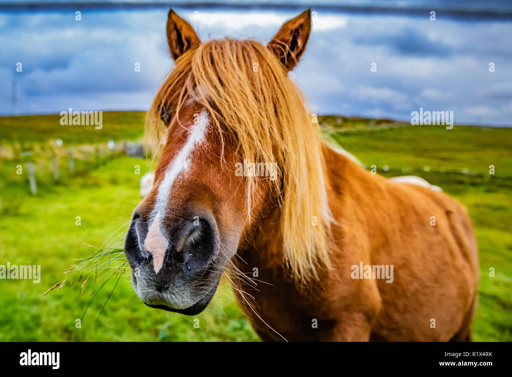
does the horse seen at (288, 209) sit further than 200 centimeters away from the lens
A. Yes
B. No
=> B
What's the z-distance of the spot at (201, 253) from the camera?
A. 107 centimeters
B. 60 centimeters
C. 34 centimeters
D. 190 centimeters
=> B
Out of the spot at (359, 199) and the spot at (305, 254), which one is the farther away?
A. the spot at (305, 254)
B. the spot at (359, 199)
=> B
What distance separates the spot at (388, 293) from the camera?
A. 204 centimeters
B. 95 centimeters
=> B
